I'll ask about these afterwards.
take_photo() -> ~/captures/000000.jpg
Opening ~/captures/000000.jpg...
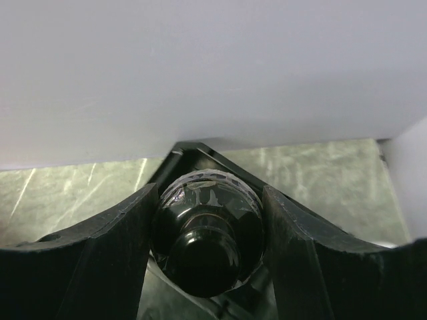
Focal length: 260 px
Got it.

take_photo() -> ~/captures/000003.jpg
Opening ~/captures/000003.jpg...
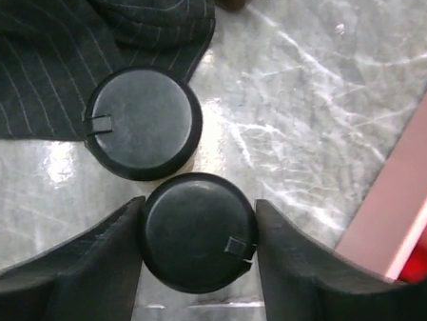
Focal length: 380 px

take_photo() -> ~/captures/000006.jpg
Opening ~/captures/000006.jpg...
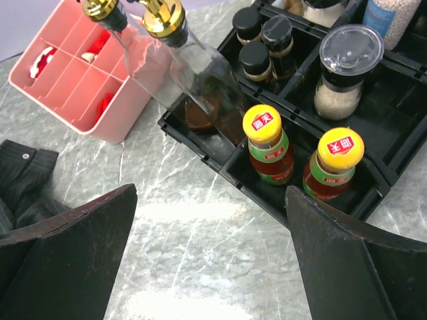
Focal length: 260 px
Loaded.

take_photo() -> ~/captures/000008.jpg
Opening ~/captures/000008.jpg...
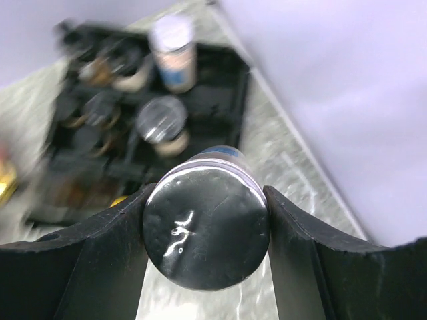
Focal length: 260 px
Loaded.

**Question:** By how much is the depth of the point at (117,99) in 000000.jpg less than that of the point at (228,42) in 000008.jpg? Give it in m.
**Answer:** 0.299 meters

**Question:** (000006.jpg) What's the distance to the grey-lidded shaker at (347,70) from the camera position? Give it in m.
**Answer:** 0.276 meters

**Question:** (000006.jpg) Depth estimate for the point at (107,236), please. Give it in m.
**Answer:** 0.113 meters

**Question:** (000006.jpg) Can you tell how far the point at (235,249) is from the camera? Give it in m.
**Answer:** 0.394 meters

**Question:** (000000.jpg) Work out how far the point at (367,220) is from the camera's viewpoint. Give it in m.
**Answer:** 0.333 meters

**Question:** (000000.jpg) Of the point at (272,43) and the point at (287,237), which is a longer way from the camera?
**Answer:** The point at (272,43)

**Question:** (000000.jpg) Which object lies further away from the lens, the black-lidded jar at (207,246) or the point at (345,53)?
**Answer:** The point at (345,53)

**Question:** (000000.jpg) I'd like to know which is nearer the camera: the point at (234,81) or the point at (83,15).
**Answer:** The point at (83,15)

